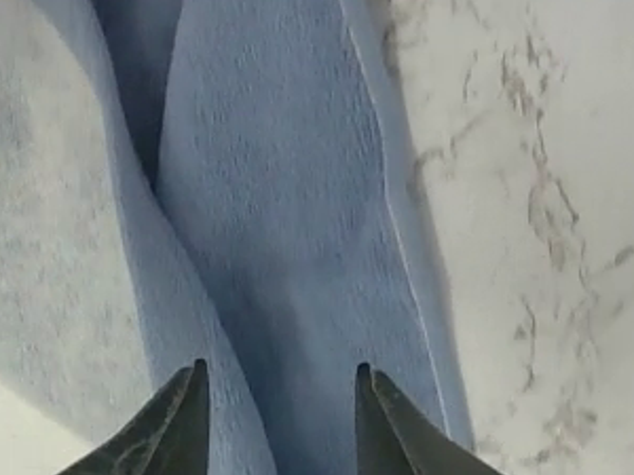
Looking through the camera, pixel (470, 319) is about 21 centimetres away.
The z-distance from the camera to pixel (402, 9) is 21 centimetres.
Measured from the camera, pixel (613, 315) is 20 centimetres away.
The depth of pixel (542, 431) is 21 centimetres.
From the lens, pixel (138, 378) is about 25 centimetres away.
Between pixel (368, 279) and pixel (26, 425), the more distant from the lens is pixel (26, 425).
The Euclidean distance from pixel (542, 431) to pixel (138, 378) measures 12 centimetres.
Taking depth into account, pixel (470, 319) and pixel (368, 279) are 3 centimetres apart.
